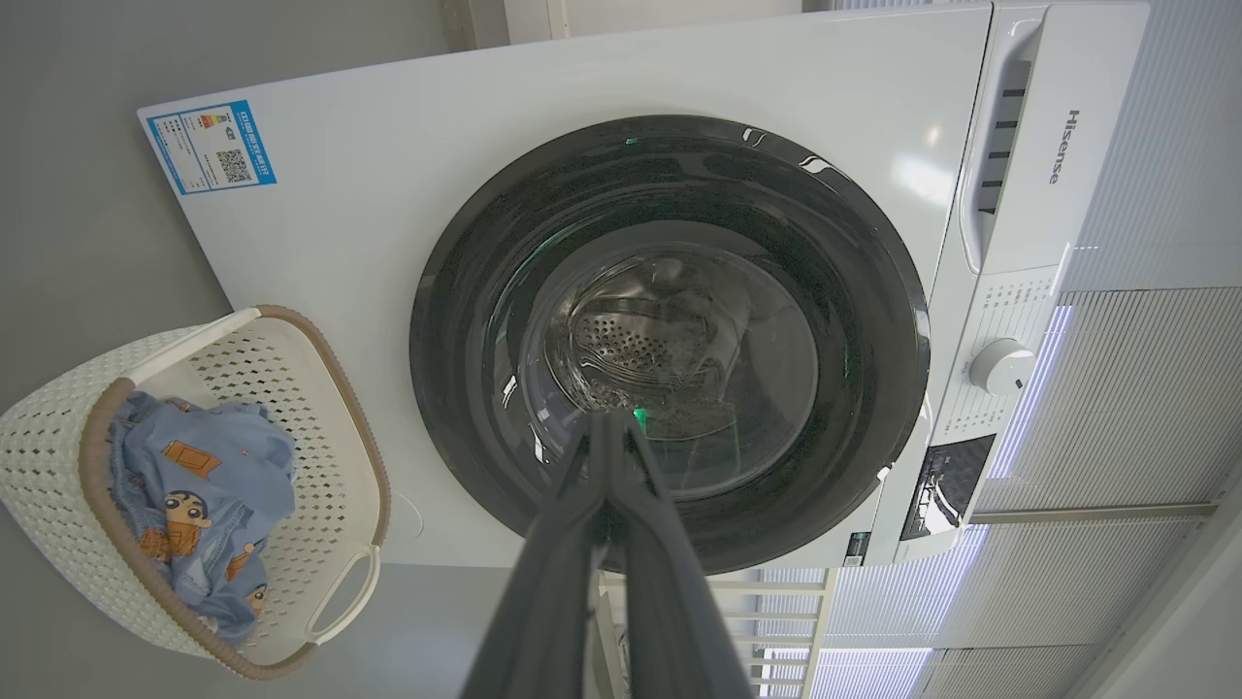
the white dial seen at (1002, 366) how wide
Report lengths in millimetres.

51 mm

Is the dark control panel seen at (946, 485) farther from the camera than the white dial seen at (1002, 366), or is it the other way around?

the dark control panel

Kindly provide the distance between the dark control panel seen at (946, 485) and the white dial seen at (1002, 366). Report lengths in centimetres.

16.6 cm

